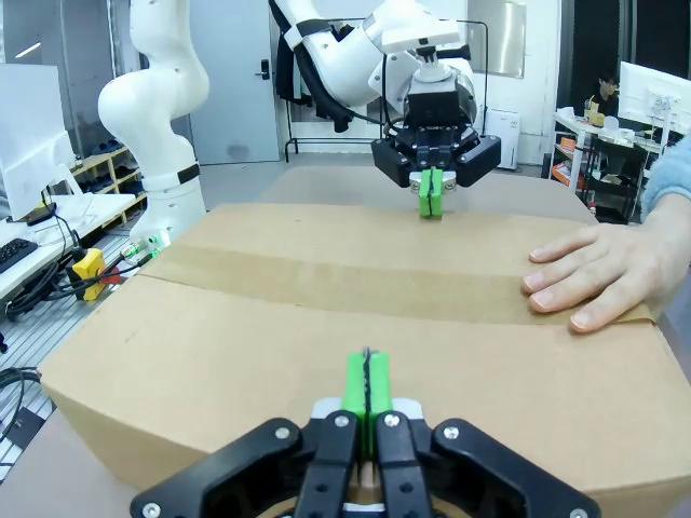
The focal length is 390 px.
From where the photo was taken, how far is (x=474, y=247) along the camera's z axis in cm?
27.2

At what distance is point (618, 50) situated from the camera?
2802 millimetres

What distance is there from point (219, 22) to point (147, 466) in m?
4.098

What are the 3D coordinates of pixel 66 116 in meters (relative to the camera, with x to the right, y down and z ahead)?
(-2.164, -1.175, 2.260)

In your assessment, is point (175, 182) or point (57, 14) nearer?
point (175, 182)

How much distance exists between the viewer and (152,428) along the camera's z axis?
134 mm

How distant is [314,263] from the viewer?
25.9 cm

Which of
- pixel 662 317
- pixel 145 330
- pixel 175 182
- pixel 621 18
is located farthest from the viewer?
pixel 621 18

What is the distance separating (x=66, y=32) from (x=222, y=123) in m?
2.010

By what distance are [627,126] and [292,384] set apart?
3224 millimetres

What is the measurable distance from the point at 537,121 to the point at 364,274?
4.078 meters

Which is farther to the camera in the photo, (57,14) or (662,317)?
(57,14)

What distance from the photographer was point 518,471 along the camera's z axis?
0.079 metres

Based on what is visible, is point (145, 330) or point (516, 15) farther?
point (516, 15)

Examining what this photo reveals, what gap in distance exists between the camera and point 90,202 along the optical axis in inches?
37.80

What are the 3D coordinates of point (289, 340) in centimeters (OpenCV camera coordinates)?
(-2.7, 3.5, 18.1)

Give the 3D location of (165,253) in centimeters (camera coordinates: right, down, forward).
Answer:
(-14.0, -1.1, 27.7)

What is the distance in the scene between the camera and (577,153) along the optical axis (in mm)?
2315

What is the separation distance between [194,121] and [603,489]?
14.494 ft

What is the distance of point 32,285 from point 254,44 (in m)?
3.467

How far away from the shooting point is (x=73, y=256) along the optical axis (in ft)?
2.048

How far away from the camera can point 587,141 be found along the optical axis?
2.256 m

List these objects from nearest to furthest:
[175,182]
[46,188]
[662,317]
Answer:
[662,317] < [175,182] < [46,188]
